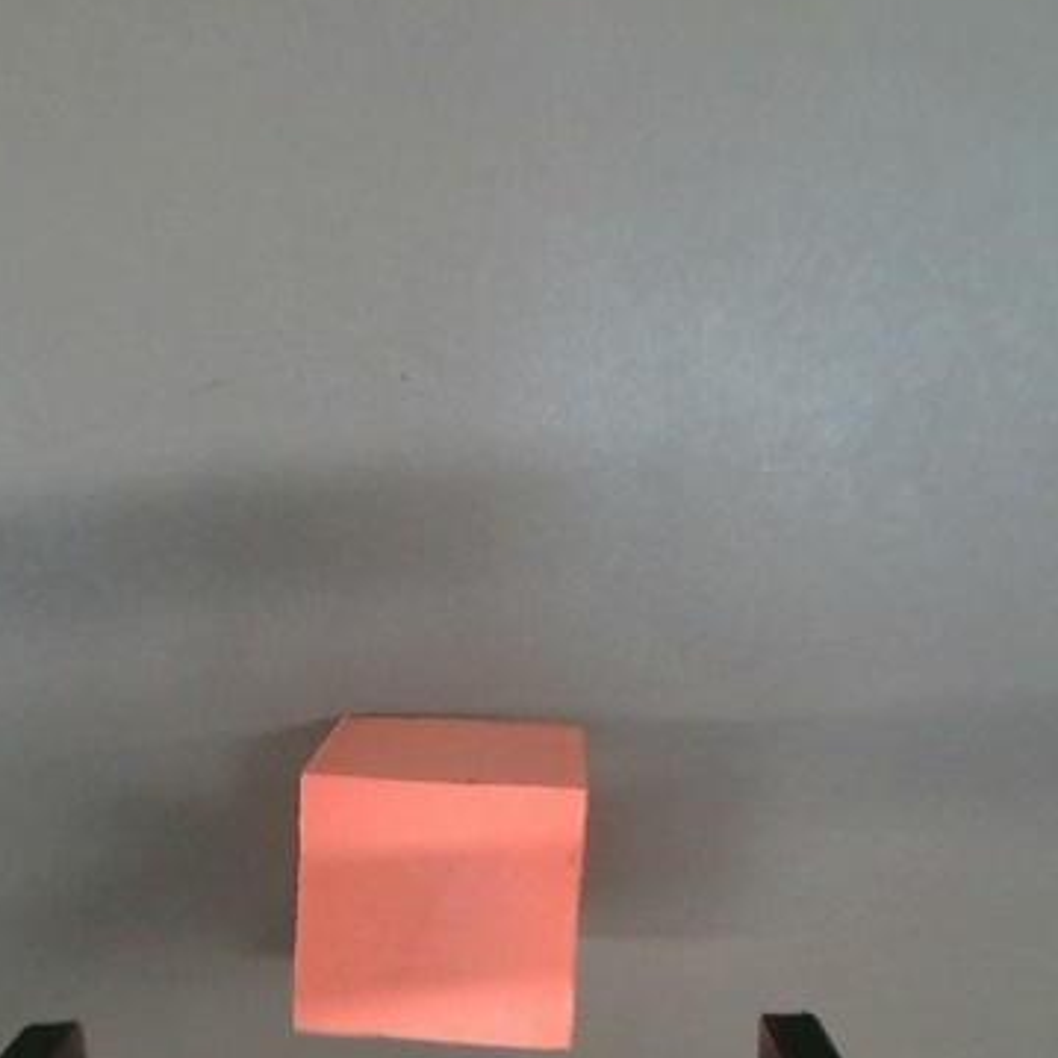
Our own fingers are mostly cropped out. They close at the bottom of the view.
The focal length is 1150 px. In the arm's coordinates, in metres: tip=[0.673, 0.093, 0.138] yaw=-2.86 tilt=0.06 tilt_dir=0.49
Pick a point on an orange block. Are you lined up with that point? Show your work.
Orange block: at (440, 826)
Spot straight below the gripper: (471, 844)
Gap right in the picture ≈ -0.007 m
Gap up in the picture ≈ 0.004 m
Picture right, in the arm's axes = (cos(yaw), sin(yaw)) = (cos(-2.86), sin(-2.86)) = (-0.961, -0.278)
Picture up, in the arm's axes = (-sin(yaw), cos(yaw)) = (0.278, -0.961)
Move = gap right · picture right + gap up · picture up = -0.007 · (-0.961, -0.278) + 0.004 · (0.278, -0.961) = (0.008, -0.002) m
Goal = tip + move = (0.673, 0.093) + (0.008, -0.002) = (0.681, 0.091) m
Distance to move = √(0.008² + (-0.002)²) = 0.008 m
Lined up (within 0.02 m)? 0.008 < 0.02, so yes
